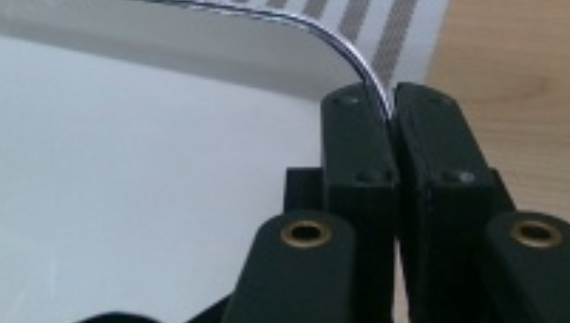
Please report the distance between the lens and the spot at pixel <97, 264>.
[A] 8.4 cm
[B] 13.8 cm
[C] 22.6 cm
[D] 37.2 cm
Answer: B
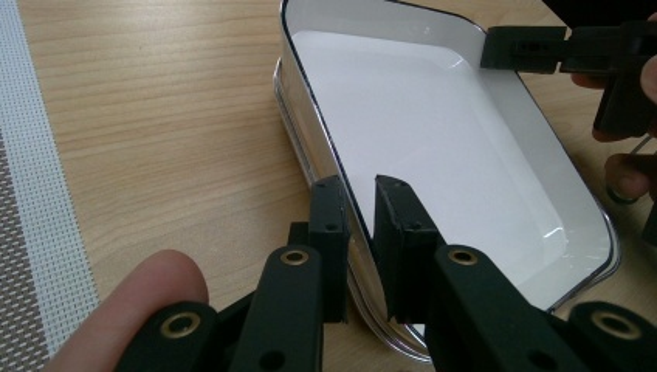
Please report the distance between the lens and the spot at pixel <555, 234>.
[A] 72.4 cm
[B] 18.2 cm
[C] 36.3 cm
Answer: B
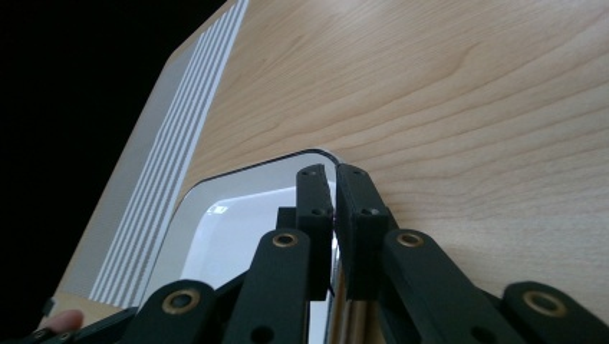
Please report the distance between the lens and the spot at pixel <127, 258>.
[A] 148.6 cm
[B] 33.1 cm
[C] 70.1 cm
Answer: B
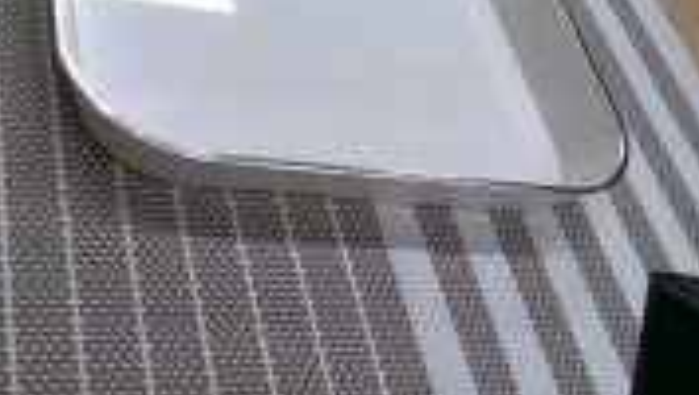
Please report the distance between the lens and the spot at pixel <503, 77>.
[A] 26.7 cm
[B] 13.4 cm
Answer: A
